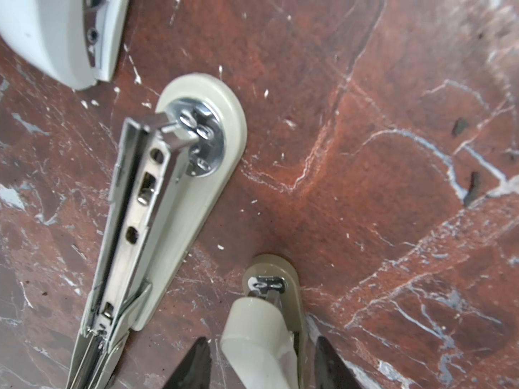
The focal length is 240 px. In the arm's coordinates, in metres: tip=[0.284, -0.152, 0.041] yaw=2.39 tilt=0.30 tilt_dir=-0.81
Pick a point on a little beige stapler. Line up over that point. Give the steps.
Little beige stapler: at (262, 355)
Going straight down, the gripper lands at: (260, 351)
Offset right in the picture ≈ 0.002 m
Offset up in the picture ≈ 0.008 m
Picture right, in the arm's axes = (cos(yaw), sin(yaw)) = (cos(2.39), sin(2.39)) = (-0.731, 0.683)
Picture up, in the arm's axes = (-sin(yaw), cos(yaw)) = (-0.683, -0.731)
Move = offset right × picture right + offset up × picture up = 0.002 × (-0.731, 0.683) + 0.008 × (-0.683, -0.731) = (-0.007, -0.004) m
Goal = tip + move = (0.284, -0.152) + (-0.007, -0.004) = (0.277, -0.156) m
Distance to move = √((-0.007)² + (-0.004)²) = 0.008 m
Lined up before moving (within 0.02 m)? 0.008 < 0.02, so yes
